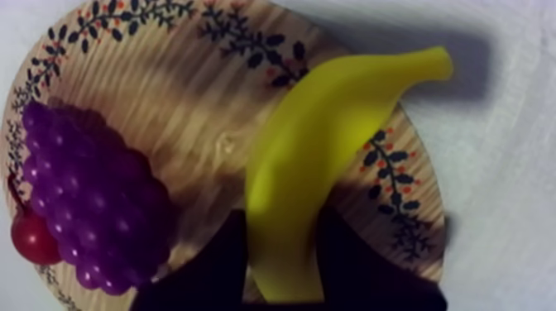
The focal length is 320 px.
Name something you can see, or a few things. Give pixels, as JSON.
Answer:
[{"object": "banana", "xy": [331, 136]}]

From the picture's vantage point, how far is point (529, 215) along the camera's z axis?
14.1 centimetres

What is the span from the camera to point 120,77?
13.9 cm

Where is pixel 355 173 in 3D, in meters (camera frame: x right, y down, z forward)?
(0.032, 0.006, 0.130)

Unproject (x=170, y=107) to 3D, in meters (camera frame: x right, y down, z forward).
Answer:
(-0.049, -0.023, 0.140)

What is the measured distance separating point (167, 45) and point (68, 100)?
73mm

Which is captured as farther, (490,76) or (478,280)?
(478,280)

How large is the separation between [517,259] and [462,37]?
0.139 metres

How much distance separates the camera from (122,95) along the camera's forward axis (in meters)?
0.142

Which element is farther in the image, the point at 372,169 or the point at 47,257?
the point at 47,257

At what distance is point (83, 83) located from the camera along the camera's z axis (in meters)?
0.144

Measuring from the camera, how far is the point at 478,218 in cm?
14.7

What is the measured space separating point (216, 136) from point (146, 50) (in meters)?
0.052

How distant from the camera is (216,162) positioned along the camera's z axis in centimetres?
14.7

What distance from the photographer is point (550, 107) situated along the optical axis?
12.0cm

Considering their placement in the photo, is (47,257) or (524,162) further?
(47,257)

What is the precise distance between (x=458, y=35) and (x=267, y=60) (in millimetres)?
87

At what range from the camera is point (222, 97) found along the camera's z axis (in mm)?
134
